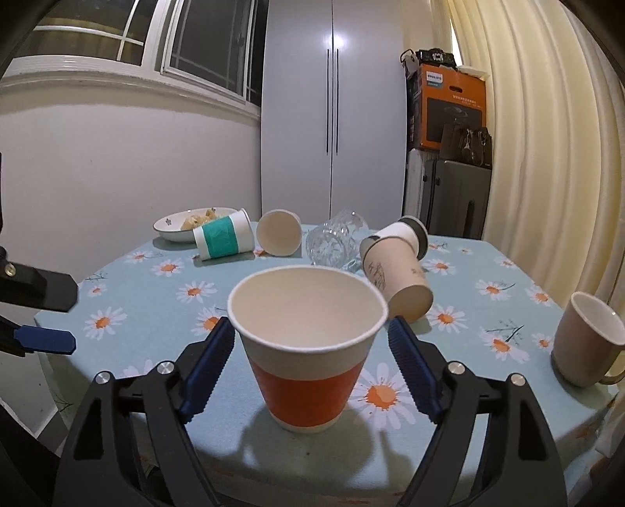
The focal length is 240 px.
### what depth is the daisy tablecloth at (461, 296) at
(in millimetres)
276 mm

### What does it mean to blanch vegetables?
Boil briefly, then cool in ice water

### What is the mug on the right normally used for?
It is normally used for drinking hot drinks such as coffee or tea.

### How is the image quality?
The scene is fairly well lit and mostly clear, with wide-angle distortion and dark corners.

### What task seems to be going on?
The gripper seems to be about to grasp, or to be releasing, the paper cup with an orange band.

